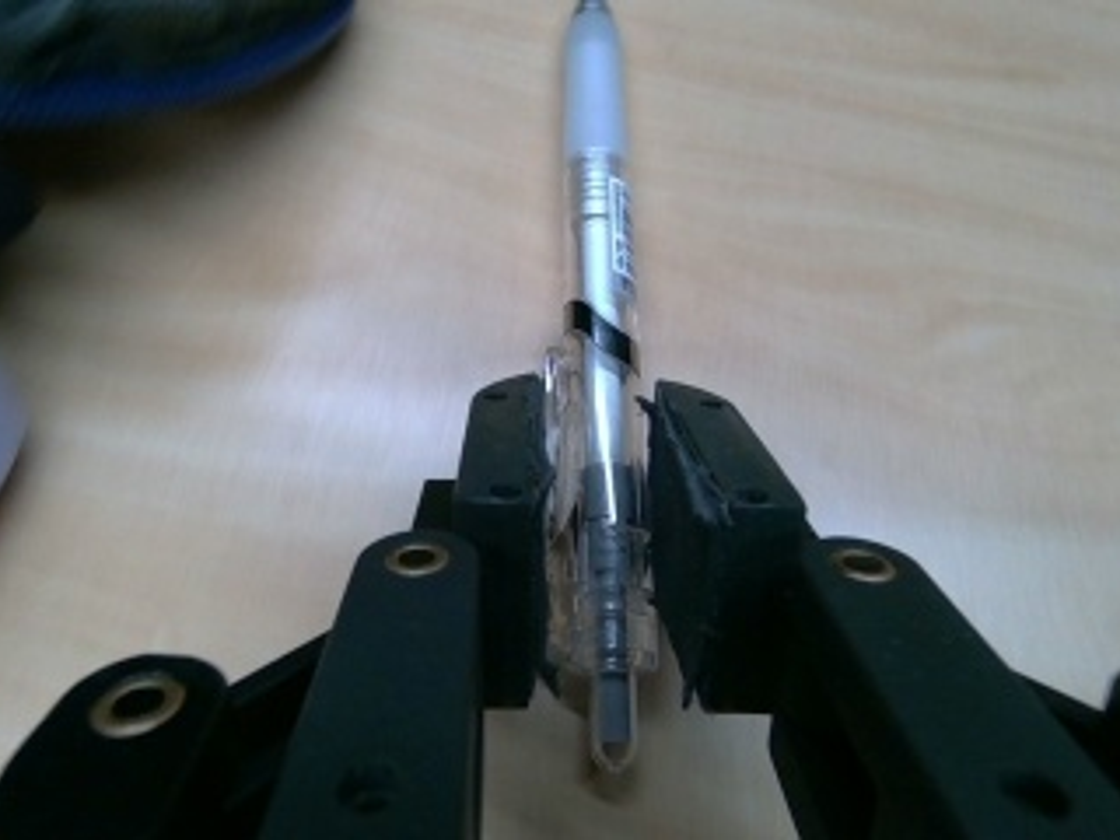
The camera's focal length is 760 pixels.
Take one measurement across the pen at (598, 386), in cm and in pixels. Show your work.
Real size ≈ 1.1 cm
Endpoints: (550, 389), (634, 384)
Size in the image = sqrt((634 - 550)^2 + (389 - 384)^2) = 84 px
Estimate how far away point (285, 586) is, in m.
0.107
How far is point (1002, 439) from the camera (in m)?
0.121
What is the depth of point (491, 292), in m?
0.131
